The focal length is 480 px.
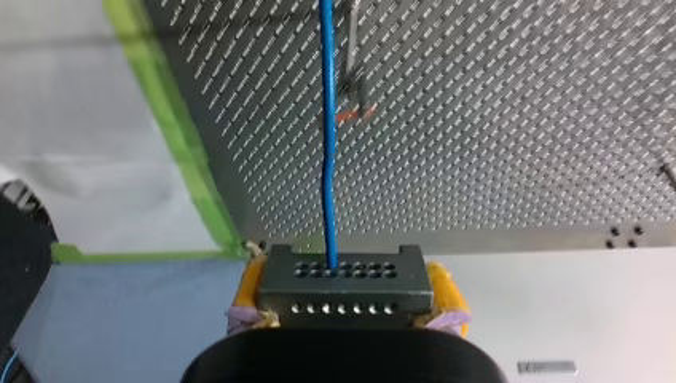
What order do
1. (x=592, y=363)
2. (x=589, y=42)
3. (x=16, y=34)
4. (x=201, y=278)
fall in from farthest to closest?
(x=592, y=363) → (x=201, y=278) → (x=16, y=34) → (x=589, y=42)

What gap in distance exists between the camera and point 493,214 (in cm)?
64.8

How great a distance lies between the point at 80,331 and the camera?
0.918 m

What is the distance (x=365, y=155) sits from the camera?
581 millimetres

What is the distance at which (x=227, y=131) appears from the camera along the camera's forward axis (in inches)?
22.27

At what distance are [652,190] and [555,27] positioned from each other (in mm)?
280

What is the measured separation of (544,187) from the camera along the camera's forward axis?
0.602 metres

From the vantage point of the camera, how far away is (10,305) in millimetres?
687

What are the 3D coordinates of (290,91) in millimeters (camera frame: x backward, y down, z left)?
(-517, -122, 53)

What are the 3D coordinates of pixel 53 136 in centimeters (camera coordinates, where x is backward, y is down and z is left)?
(-61.0, -8.7, 36.3)

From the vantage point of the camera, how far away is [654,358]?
102.4 cm

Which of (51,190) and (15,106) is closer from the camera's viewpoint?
(15,106)

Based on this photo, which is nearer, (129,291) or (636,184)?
(636,184)

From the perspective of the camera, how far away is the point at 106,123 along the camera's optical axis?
578mm

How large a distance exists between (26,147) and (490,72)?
588 mm

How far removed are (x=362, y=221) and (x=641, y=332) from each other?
2.563 feet

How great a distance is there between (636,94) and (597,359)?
743mm

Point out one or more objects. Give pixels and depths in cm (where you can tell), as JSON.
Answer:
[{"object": "blue cable", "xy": [327, 120]}, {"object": "dark perforated connector", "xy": [343, 281]}, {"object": "clip", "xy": [356, 85], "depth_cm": 50.6}]
